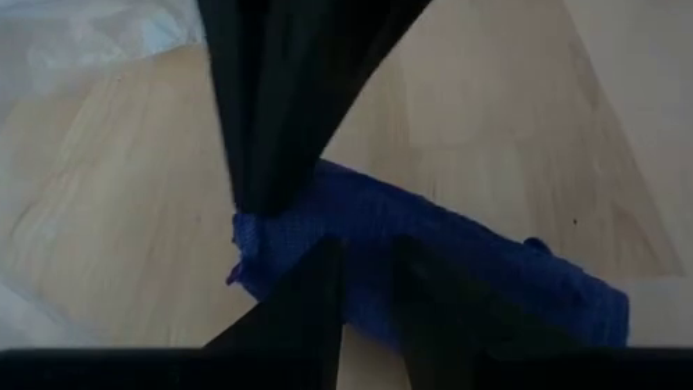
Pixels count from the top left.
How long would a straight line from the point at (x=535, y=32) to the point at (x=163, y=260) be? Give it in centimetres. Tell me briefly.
The point at (x=535, y=32) and the point at (x=163, y=260) are 20.7 cm apart.
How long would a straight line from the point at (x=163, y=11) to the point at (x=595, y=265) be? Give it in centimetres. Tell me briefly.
The point at (x=163, y=11) and the point at (x=595, y=265) are 27.5 cm apart.
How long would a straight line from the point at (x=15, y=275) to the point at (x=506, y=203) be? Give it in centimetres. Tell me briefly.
The point at (x=15, y=275) and the point at (x=506, y=203) are 19.5 cm apart.
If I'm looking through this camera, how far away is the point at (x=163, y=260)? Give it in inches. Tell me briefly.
In this image, the depth of the point at (x=163, y=260) is roughly 6.8 in.
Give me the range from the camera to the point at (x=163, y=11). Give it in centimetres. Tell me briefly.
In camera coordinates, the point at (x=163, y=11) has a depth of 27.8 cm.
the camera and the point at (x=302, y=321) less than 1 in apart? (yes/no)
No
